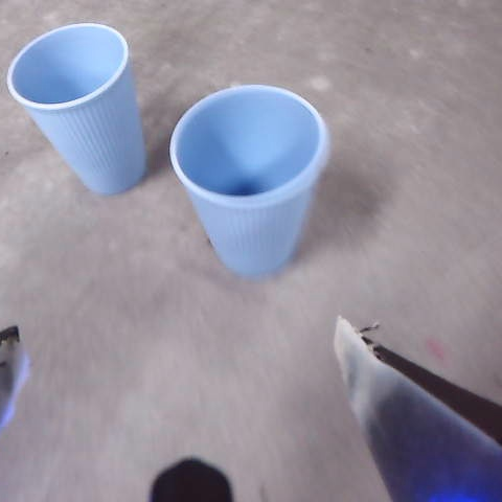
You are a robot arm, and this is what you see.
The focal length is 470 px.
How far ahead of the fingertips, along the approach axis, is the cup @ (69, 77) in cm? Format: JSON

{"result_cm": 25.7}

Could you tell me the side and height adjustment to line the gripper up with the cup @ (69, 77) in cm? Format: JSON Count right and down as positive.

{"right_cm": -8.4, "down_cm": -6.4}

